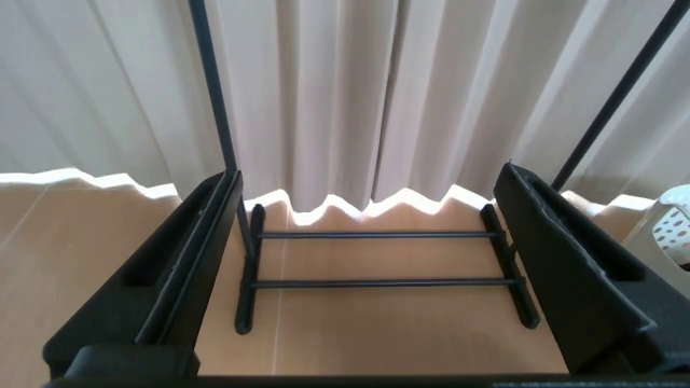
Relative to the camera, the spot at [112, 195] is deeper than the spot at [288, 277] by 21 centimetres.
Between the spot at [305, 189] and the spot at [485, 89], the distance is 58 centimetres.
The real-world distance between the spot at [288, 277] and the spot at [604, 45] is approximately 101 centimetres.
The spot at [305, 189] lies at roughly 109 centimetres from the camera.
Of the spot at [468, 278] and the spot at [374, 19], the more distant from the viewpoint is the spot at [468, 278].
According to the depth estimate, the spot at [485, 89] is 94 centimetres from the camera.
